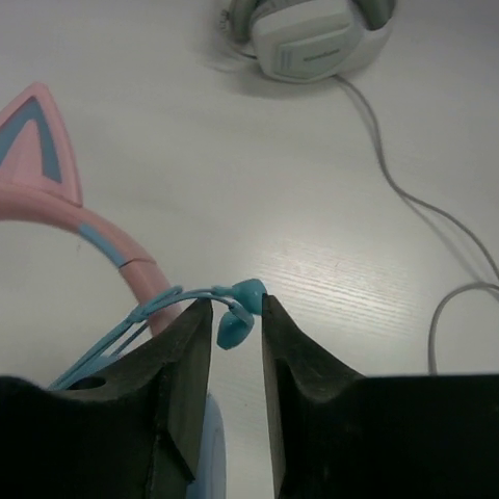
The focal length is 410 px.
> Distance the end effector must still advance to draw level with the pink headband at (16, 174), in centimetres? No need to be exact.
4 centimetres
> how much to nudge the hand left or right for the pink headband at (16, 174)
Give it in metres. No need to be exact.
0.08 metres left
